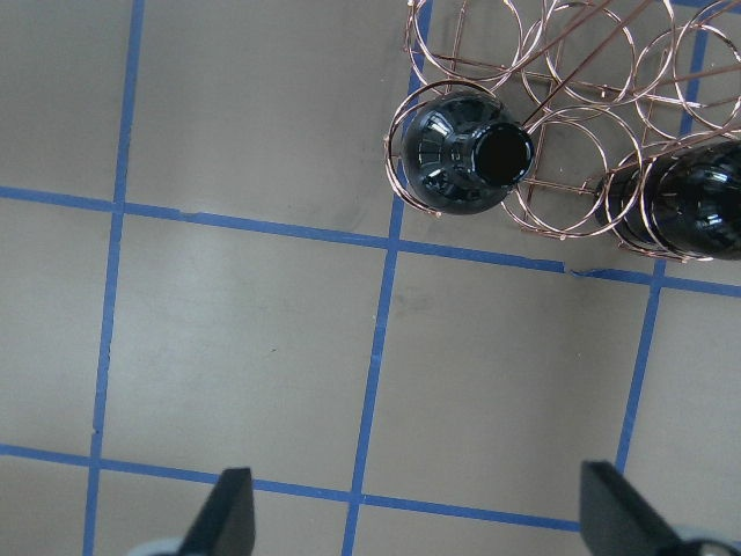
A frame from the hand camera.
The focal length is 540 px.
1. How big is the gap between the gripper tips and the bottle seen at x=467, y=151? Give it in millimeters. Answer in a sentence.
Right now, the bottle seen at x=467, y=151 is 132 mm from the gripper tips.
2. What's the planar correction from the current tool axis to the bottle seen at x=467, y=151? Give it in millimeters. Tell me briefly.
Shift 28 mm to the right and 103 mm up.
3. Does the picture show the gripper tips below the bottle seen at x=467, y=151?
Yes.
